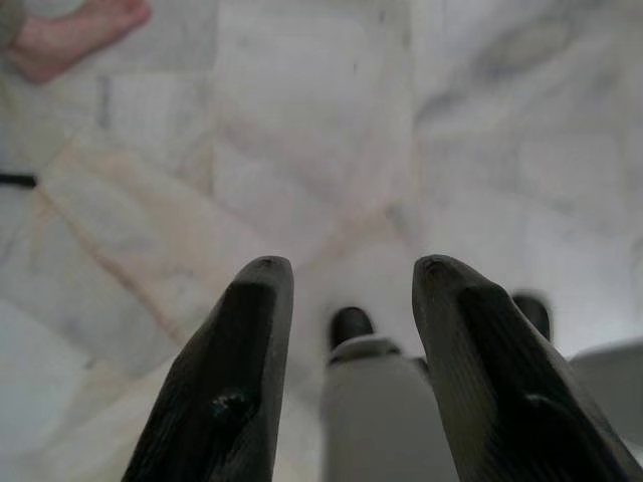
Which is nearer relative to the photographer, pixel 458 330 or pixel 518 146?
pixel 458 330

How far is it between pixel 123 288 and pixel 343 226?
376mm

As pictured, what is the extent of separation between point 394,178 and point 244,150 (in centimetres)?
25.0

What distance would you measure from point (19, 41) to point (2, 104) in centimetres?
16.6

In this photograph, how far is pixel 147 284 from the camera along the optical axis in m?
0.666

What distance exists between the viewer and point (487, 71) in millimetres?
663

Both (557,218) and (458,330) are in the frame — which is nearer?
(458,330)

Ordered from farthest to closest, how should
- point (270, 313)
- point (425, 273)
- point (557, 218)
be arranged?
point (557, 218) > point (425, 273) > point (270, 313)

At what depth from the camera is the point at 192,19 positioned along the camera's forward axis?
711 millimetres

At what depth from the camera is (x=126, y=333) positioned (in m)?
0.661

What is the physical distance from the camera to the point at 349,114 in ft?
2.199

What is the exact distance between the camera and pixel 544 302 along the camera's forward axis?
0.626m

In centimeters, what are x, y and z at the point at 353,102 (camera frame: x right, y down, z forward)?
(4.7, -22.7, 67.2)

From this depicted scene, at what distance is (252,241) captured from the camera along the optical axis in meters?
0.659

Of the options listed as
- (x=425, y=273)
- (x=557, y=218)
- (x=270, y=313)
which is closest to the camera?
(x=270, y=313)

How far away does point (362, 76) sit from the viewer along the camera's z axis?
0.677 meters

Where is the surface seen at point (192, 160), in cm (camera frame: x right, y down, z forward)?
(-22.1, -13.4, 68.1)

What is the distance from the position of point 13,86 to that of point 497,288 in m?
1.027

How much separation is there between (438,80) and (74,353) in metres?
0.747

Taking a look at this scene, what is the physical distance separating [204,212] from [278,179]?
13.4cm

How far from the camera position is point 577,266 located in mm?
626

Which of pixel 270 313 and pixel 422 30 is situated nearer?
pixel 270 313

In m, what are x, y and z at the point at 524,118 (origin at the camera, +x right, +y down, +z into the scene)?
(0.322, -0.195, 0.650)
